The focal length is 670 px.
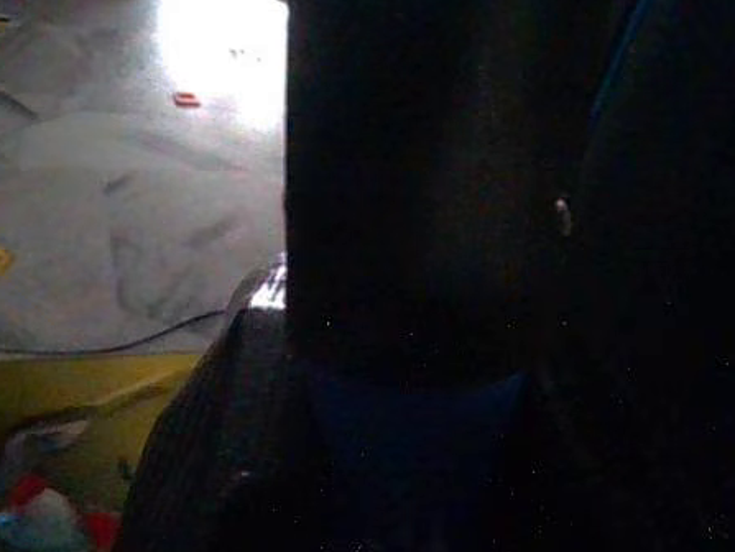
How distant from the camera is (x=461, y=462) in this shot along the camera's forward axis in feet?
0.214

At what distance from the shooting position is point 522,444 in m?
0.068

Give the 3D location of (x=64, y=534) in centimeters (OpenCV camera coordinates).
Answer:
(-25.4, 21.8, 55.2)

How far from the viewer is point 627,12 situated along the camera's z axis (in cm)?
66.1

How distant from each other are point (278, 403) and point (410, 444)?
0.042ft

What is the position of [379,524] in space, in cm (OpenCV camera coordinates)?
(0.1, 2.5, 6.8)

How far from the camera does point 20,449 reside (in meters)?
0.574

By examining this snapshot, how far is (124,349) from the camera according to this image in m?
1.141

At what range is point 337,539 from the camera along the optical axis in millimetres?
69

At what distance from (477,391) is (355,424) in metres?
0.012

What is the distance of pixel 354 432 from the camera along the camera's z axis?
0.063m

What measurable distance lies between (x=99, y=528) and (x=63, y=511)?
0.034m

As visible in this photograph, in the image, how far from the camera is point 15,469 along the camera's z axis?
0.569m

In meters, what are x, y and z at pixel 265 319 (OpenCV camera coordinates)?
(-0.011, 0.005, 0.069)

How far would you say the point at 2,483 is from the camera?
56.0cm
